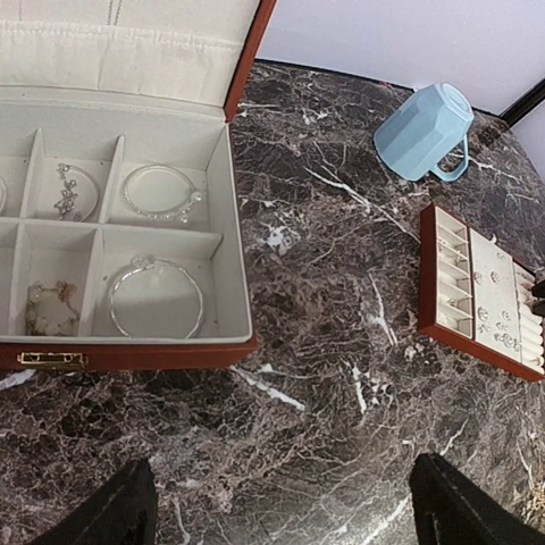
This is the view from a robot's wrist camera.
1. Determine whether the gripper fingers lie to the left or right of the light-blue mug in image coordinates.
left
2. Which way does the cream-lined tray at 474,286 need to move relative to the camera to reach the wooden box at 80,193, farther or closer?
closer
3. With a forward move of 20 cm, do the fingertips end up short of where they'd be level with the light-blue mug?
yes
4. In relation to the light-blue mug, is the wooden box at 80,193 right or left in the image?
left
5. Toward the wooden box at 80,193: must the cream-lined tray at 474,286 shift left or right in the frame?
left
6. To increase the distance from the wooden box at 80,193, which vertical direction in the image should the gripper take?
down
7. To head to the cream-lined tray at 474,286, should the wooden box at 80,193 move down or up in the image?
down
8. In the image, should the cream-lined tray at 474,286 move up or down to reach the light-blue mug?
up
